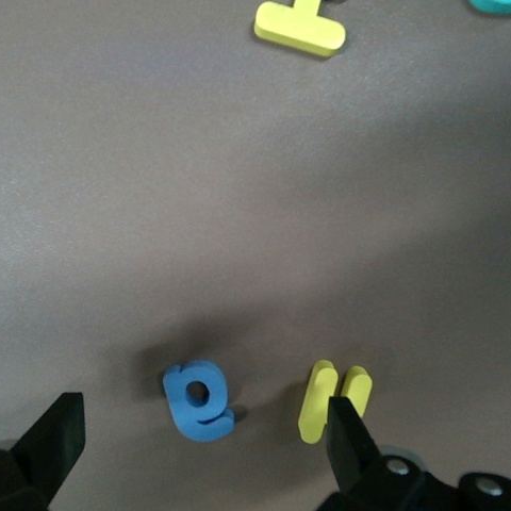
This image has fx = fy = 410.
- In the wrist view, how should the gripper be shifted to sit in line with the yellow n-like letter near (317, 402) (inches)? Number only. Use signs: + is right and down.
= 1.8, -0.2
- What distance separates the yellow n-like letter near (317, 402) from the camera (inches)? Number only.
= 6.5
